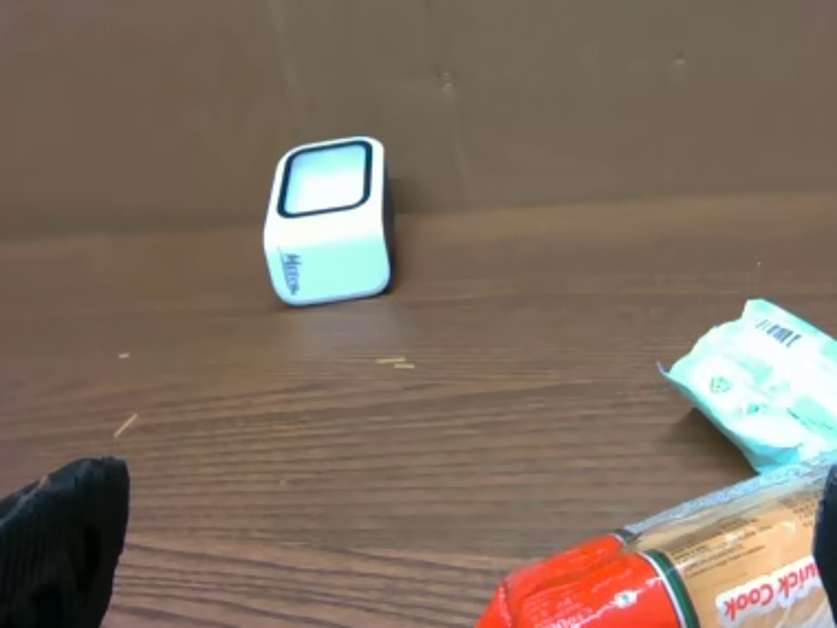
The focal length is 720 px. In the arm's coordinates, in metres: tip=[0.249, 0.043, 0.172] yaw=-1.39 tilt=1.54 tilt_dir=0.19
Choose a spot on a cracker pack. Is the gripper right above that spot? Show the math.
Cracker pack: pixel (756, 560)
Going straight down, the gripper lands: below the picture
Gap right in the picture ≈ 0.070 m
Gap up in the picture ≈ 0.084 m
Picture right, in the arm's axes = (cos(yaw), sin(yaw)) = (cos(-1.39), sin(-1.39)) = (0.180, -0.984)
Picture up, in the arm's axes = (-sin(yaw), cos(yaw)) = (0.984, 0.180)
Move = gap right × picture right + gap up × picture up = 0.070 × (0.180, -0.984) + 0.084 × (0.984, 0.180) = (0.095, -0.054) m
Goal = tip + move = (0.249, 0.043) + (0.095, -0.054) = (0.344, -0.011) m
Length of the move = √(0.095² + (-0.054)²) = 0.109 m
Lined up (within 0.02 m)? 0.109 ≥ 0.02, so no
